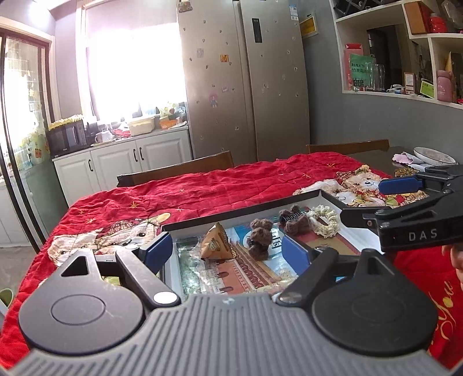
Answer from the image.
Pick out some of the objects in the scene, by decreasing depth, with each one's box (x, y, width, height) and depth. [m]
1. white cabinet: [136, 130, 56, 41]; 1.758 m
2. white cabinet: [91, 141, 51, 49]; 1.681 m
3. white cabinet: [54, 151, 47, 56]; 1.632 m
4. black microwave: [47, 120, 43, 38]; 1.526 m
5. gray refrigerator: [178, 0, 132, 165]; 1.336 m
6. wooden chair: [306, 139, 83, 16]; 0.842 m
7. wooden chair: [117, 151, 117, 36]; 0.829 m
8. white scrunchie: [306, 204, 33, 34]; 0.320 m
9. brown snack packet: [201, 222, 35, 38]; 0.299 m

